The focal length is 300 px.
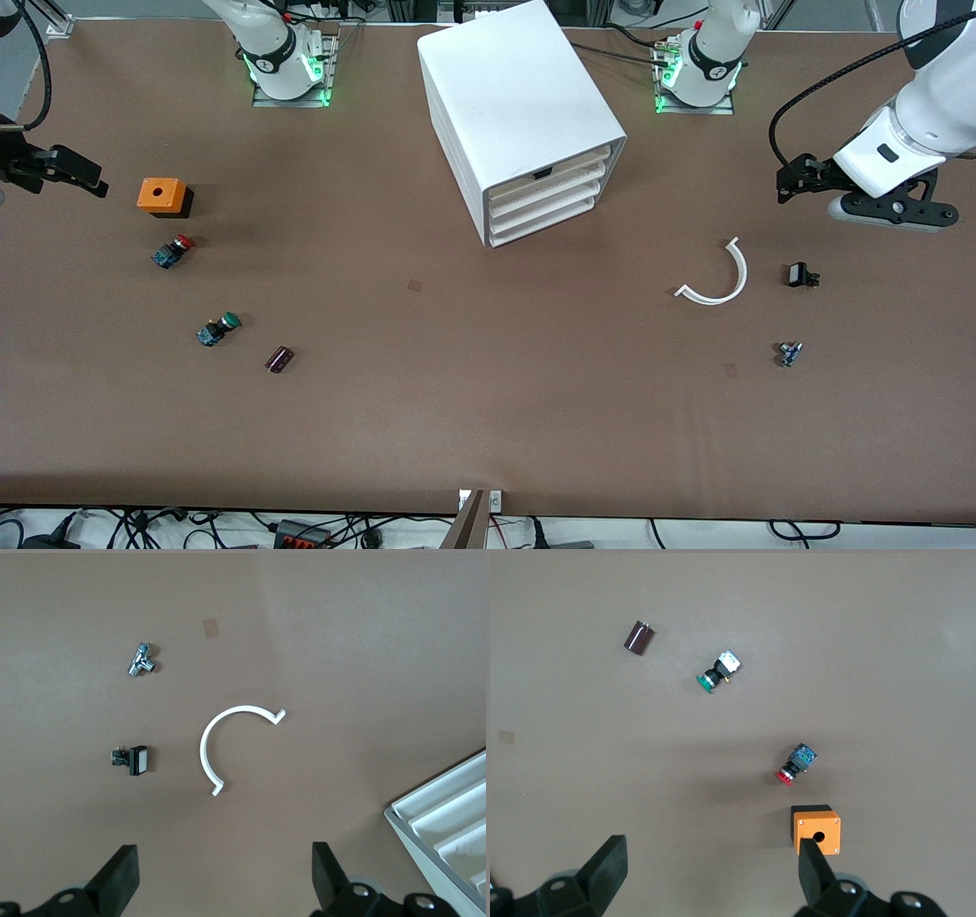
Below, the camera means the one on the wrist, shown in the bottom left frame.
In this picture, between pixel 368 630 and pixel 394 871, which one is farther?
pixel 394 871

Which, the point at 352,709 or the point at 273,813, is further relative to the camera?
the point at 273,813

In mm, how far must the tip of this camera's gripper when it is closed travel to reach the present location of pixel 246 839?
430

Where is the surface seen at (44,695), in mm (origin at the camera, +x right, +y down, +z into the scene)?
(-368, -79, 534)

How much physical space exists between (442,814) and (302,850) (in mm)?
249

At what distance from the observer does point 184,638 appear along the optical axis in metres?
0.509

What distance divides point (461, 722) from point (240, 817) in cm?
43.7

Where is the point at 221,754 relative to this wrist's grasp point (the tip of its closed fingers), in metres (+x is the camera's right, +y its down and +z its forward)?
(-0.034, -0.031, 0.379)

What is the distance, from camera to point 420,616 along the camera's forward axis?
491 millimetres

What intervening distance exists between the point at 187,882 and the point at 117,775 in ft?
0.846

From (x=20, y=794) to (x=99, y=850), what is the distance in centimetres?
18.7

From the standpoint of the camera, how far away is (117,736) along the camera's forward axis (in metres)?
0.544

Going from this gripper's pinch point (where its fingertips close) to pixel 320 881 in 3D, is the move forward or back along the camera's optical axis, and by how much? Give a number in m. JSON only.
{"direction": "back", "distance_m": 0.033}

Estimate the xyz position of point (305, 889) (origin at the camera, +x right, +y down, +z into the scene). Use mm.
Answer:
(121, 306, 589)

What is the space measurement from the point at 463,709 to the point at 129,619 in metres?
0.607

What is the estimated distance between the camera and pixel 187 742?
0.542 meters

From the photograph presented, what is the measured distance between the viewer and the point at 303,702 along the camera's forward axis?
522 mm

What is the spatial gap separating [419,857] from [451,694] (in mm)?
289

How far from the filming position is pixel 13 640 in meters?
0.518

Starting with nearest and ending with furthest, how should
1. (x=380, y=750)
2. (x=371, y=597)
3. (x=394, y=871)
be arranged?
(x=371, y=597), (x=380, y=750), (x=394, y=871)

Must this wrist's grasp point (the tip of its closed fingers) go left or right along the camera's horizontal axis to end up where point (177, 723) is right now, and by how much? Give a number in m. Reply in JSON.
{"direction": "left", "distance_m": 0.112}

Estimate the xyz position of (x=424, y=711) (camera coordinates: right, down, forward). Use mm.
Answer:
(319, -47, 519)

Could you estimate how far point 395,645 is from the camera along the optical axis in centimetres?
50.0

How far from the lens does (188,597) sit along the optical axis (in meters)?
0.497

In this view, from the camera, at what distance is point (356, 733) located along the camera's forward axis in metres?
0.529

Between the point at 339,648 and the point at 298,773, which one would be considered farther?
the point at 298,773

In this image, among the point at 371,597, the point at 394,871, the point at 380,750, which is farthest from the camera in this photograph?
the point at 394,871
